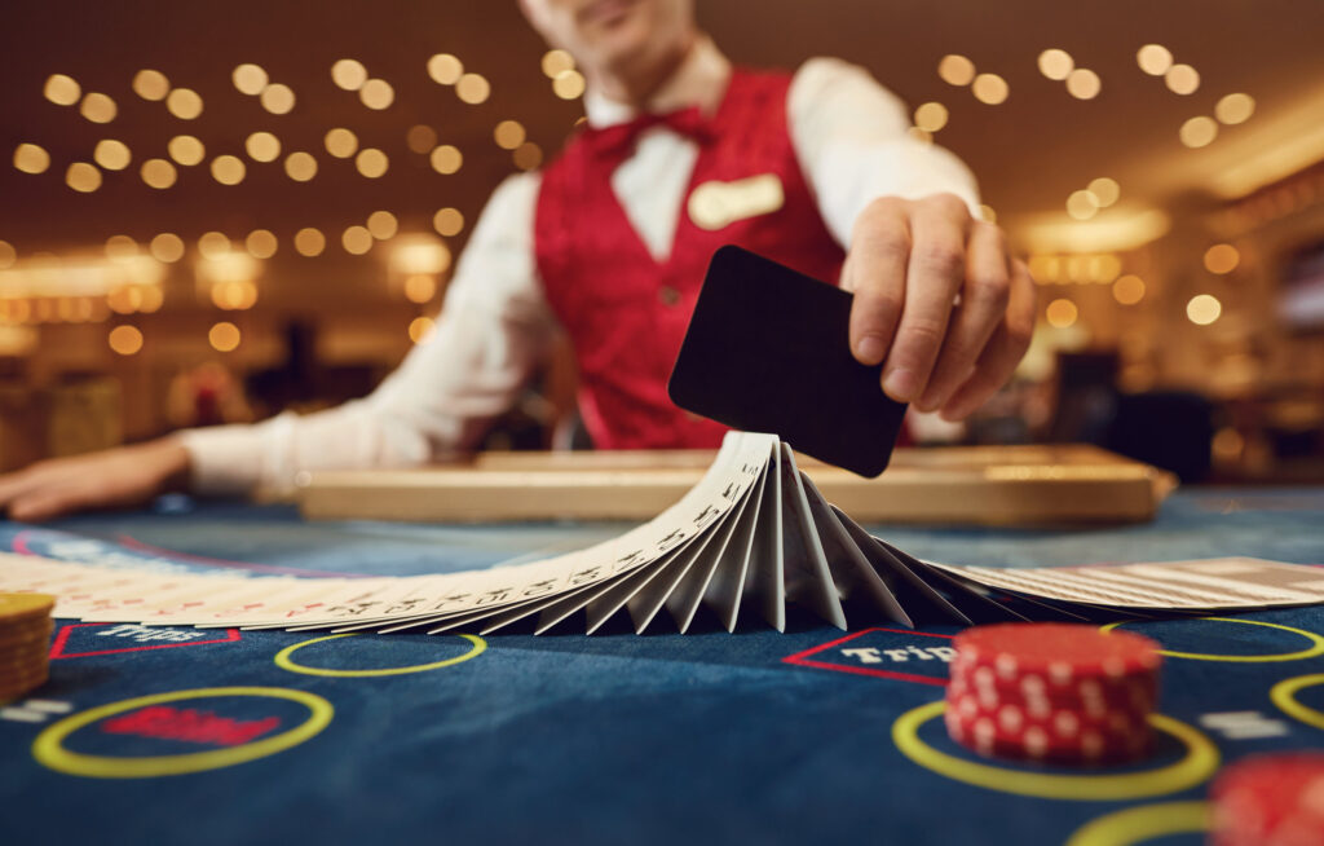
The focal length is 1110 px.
Seen from the camera, the name badge on vest lies at a depth of 0.873 meters.
From the black playing card at (784, 362) to the shirt cuff at (224, 458) it is 0.583 meters.
In this image, the depth of the black playing card is roughly 0.453 meters.
Along the camera's viewing axis, the shirt cuff at (224, 458) is 0.878 meters out.
Along the camera's viewing axis, the red bow tie is 0.916 meters out.
For the spot at (1143, 424) versus the spot at (705, 358), the deeper object is the spot at (1143, 424).
The spot at (688, 97) appears at a camera distance of 0.925 meters.
